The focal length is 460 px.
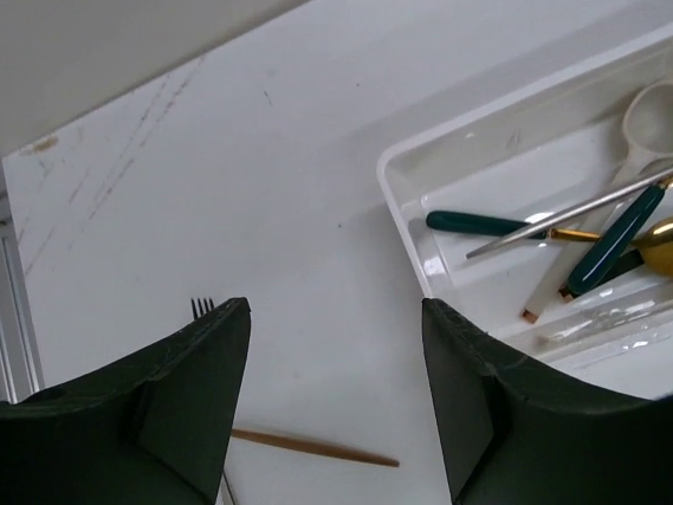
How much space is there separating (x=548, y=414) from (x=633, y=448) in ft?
0.038

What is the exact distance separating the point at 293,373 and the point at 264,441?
2.34 inches

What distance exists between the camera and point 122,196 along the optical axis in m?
0.432

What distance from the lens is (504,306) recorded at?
1.060ft

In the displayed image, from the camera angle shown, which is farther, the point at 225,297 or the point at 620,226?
the point at 225,297

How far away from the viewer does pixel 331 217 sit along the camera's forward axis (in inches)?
14.65

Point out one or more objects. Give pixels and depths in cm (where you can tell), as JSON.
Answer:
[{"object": "slim copper handle", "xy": [312, 446], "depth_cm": 35.6}, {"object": "fork", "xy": [202, 308]}]

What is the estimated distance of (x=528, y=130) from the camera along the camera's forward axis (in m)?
0.297

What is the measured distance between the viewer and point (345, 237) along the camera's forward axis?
1.203 feet

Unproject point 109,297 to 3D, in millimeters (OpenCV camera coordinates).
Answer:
(-207, 41, 425)

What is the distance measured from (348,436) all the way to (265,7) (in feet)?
1.175

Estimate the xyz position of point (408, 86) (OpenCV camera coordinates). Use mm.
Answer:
(57, -130, 364)

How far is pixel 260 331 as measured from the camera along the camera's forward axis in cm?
38.0

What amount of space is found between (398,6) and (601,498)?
15.58 inches

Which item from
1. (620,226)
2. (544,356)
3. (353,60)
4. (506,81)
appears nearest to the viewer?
(620,226)

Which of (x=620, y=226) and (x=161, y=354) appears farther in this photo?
(x=620, y=226)

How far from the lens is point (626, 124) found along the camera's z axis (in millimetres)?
291

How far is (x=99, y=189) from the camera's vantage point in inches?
17.33
